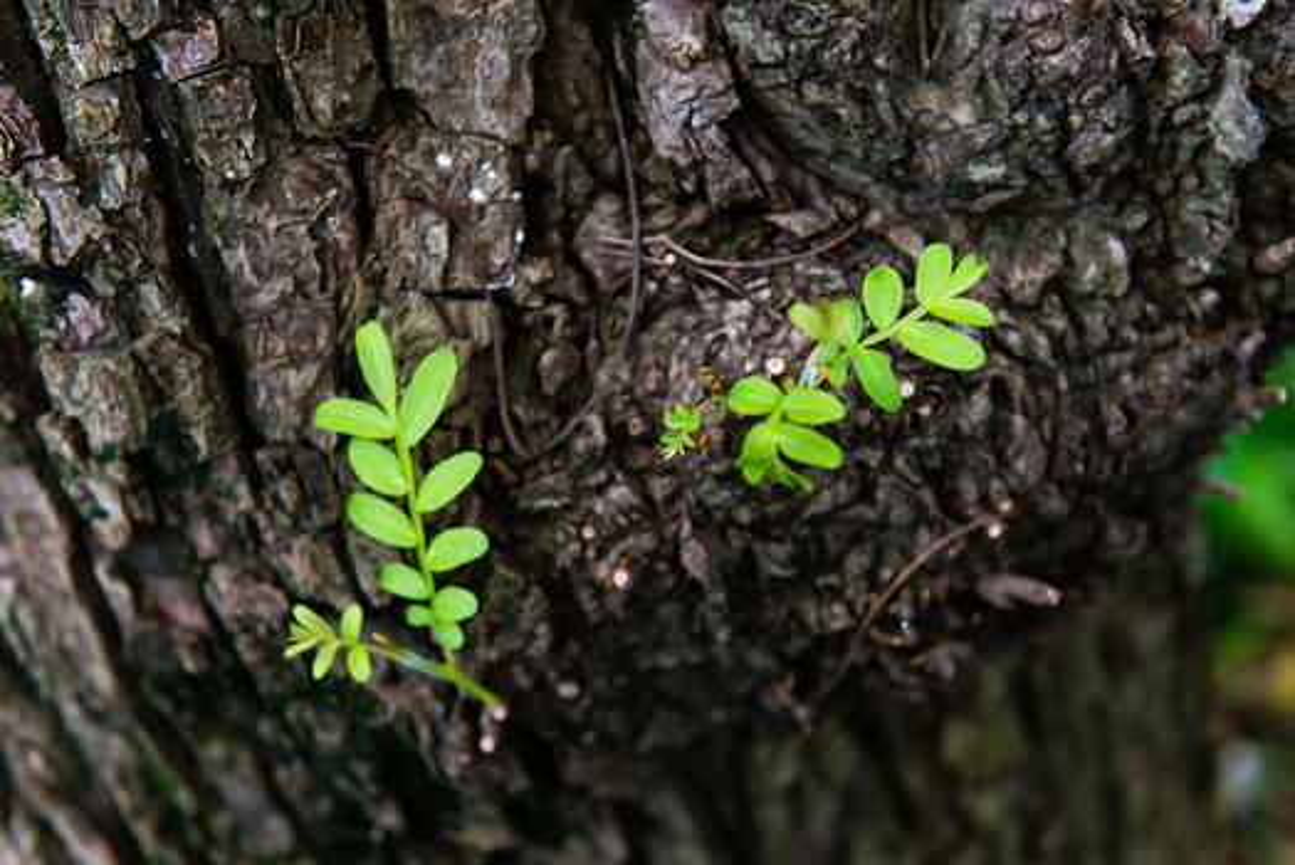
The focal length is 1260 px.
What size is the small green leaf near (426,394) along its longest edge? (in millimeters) Taking its longest dimension, the small green leaf near (426,394) measures about 15 mm.
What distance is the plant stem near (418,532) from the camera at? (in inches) The z-distance from the camera to the plant stem near (418,532) is 7.1 in.
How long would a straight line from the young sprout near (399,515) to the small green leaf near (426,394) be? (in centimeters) A string stretched from the young sprout near (399,515) to the small green leaf near (426,394) would measure 1.8 cm.
